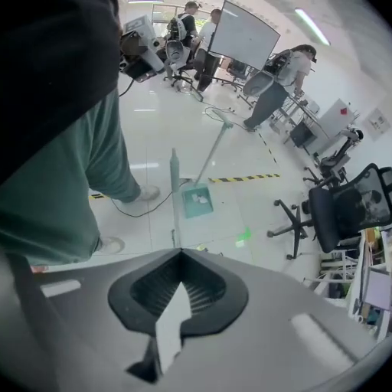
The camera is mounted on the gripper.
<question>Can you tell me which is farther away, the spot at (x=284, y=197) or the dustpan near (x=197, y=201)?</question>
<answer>The spot at (x=284, y=197).</answer>
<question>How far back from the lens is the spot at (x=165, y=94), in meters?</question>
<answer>About 1.582 m.</answer>
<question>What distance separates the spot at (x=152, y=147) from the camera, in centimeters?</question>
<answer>About 106.6 cm.</answer>
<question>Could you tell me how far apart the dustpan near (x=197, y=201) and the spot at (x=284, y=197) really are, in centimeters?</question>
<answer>About 117.8 cm.</answer>
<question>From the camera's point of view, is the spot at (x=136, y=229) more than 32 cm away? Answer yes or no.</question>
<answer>Yes.</answer>
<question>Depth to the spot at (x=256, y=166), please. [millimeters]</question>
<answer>About 1377 mm.</answer>
